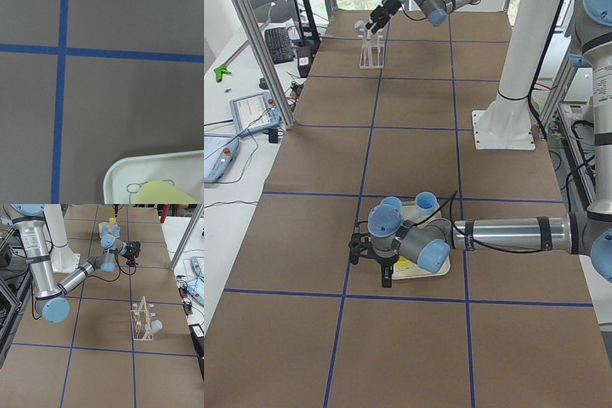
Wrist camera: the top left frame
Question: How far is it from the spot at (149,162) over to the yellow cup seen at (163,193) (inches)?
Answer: About 1.7 inches

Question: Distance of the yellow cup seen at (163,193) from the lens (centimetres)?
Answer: About 21.3 centimetres

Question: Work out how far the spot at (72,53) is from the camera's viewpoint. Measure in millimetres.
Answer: About 249 millimetres

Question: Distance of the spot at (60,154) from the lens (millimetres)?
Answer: About 246 millimetres

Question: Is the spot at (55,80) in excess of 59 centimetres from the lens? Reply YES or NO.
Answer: NO

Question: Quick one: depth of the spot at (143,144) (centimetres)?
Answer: About 25.1 centimetres

